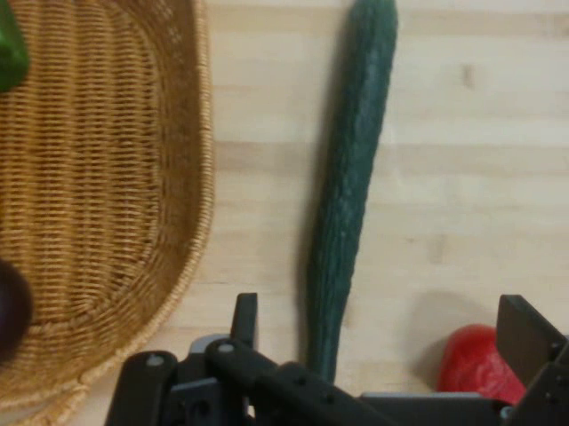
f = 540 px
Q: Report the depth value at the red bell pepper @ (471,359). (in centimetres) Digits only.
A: 35.9
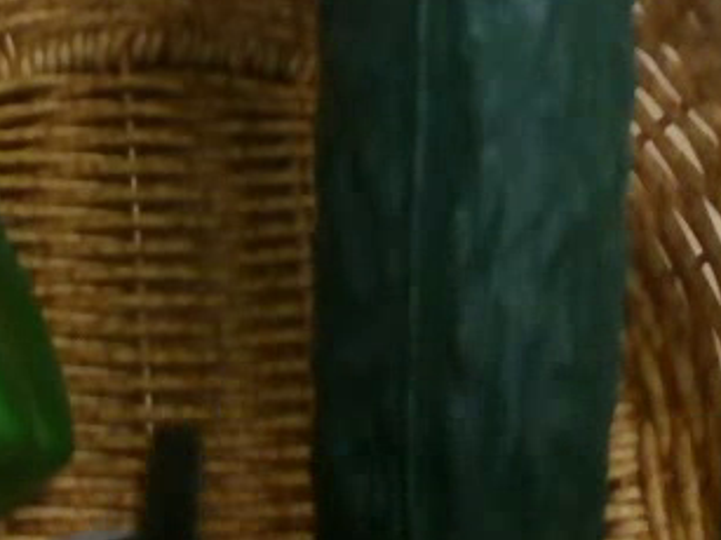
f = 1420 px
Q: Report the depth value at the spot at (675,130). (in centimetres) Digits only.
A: 23.6
